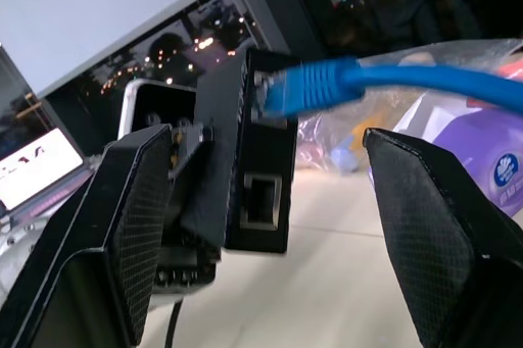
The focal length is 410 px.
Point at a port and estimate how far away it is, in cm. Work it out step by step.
Pixel: (262, 198)
Edge pixels: (259, 229), (263, 174)
Apparent size = √((263 − 259)² + (229 − 174)²) = 55 px
True size ≈ 1.6 cm
Depth = focal length × true size ÷ apparent size = 410 × 1.6 ÷ 55 = 11.9 cm
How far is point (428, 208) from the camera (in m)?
0.072
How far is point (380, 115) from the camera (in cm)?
50.6
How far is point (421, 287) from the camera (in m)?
0.074
